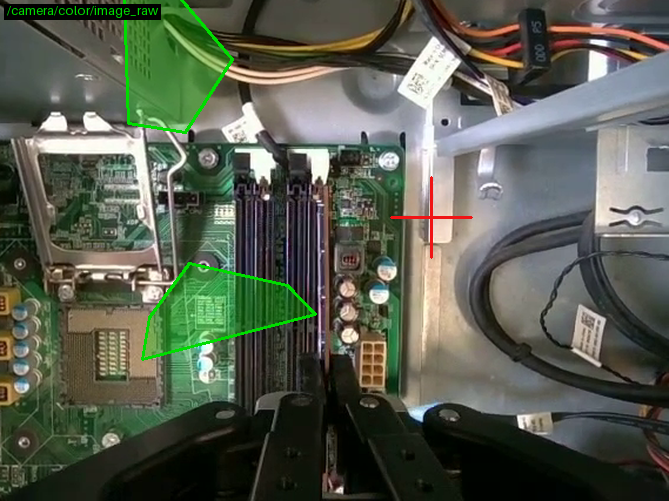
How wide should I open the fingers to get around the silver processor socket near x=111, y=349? Approx. 1.6 inches
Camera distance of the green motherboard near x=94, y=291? Approx. 7.4 inches
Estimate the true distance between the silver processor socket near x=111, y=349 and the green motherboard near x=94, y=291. Approx. 1.0 inches
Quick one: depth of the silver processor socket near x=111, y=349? Approx. 7.5 inches
